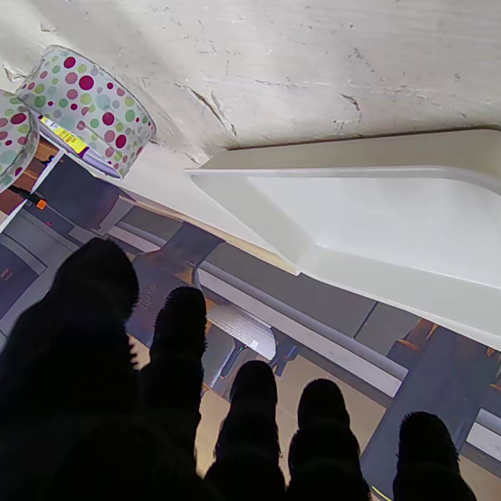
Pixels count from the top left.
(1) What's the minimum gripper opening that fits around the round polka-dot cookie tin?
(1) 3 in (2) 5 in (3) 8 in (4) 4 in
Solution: 1
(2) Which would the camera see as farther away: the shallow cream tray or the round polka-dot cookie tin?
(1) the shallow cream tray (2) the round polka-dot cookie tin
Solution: 2
